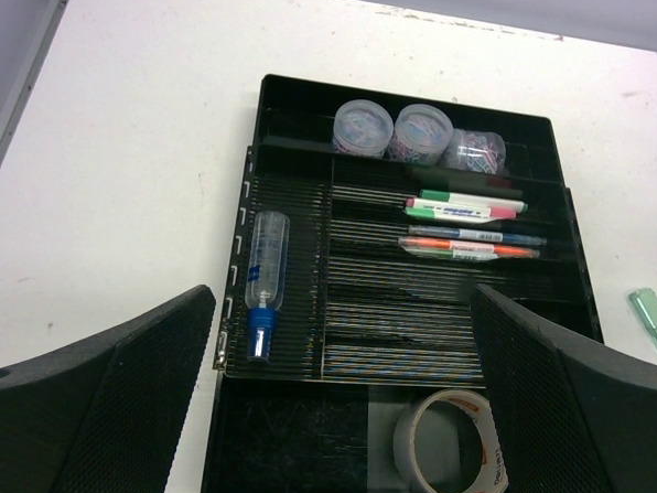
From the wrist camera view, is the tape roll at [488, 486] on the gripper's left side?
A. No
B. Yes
A
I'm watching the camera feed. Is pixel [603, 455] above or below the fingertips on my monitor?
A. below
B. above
A
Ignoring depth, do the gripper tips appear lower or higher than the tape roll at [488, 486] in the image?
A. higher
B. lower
A
